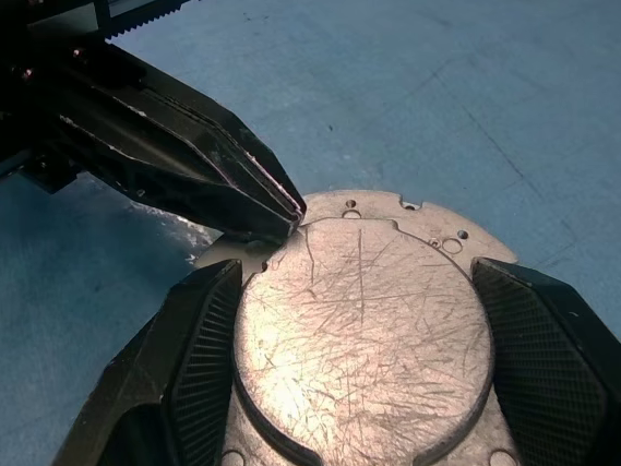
**Question:** I'm checking: the spot at pixel [24, 428] further than 2.6 in from the camera? Reply YES or NO.
**Answer:** YES

**Question:** Please tell me the depth of the spot at pixel [548, 451] as seen from the camera. Round it.
**Answer:** The depth is 3 in.

**Question:** For this image, is the camera closer to the spot at pixel [464, 234] or not, when compared with the spot at pixel [389, 187]? Reply YES or NO.
**Answer:** YES

**Question:** I'd like the distance from the camera to the spot at pixel [374, 324]. Round it.
**Answer:** It's 4 in away.

**Question:** In this photo, does the spot at pixel [146, 294] lie less than 3.5 in from the point the shot was taken from? Reply YES or NO.
**Answer:** NO

**Question:** Camera-to-spot at pixel [146, 7] range? Round it.
**Answer:** About 5 in.

**Question:** what is distance between the spot at pixel [464, 234] and the spot at pixel [389, 187]
Round it.
**Answer:** I'd say 3 in.

